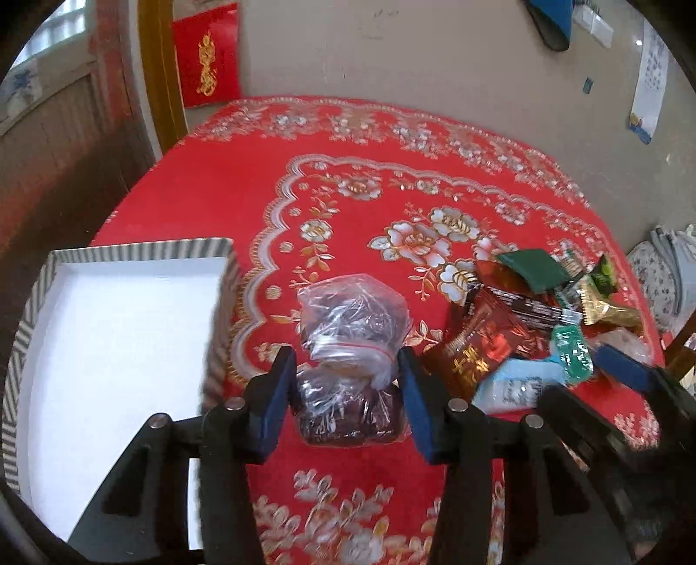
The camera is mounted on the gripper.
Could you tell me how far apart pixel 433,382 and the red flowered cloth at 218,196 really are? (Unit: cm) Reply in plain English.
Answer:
The real-world distance between pixel 433,382 and the red flowered cloth at 218,196 is approximately 26.6 centimetres.
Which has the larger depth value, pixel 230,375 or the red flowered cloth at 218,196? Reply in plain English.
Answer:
Seen from the camera, of pixel 230,375 and the red flowered cloth at 218,196 the further one is the red flowered cloth at 218,196.
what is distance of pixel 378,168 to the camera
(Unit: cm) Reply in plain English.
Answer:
The z-distance from the camera to pixel 378,168 is 30.3 centimetres.
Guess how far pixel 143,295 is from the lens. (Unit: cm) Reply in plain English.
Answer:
Seen from the camera, pixel 143,295 lies at a depth of 17.1 centimetres.
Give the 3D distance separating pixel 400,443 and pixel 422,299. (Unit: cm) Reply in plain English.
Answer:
A string stretched from pixel 400,443 to pixel 422,299 would measure 10.8 centimetres.
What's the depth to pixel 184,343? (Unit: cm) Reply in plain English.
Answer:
The distance from the camera to pixel 184,343 comes out to 15.6 centimetres.
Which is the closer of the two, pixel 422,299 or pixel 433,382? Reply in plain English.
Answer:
Between pixel 433,382 and pixel 422,299, the nearer to the camera turns out to be pixel 433,382.
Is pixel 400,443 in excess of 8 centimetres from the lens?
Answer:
Yes
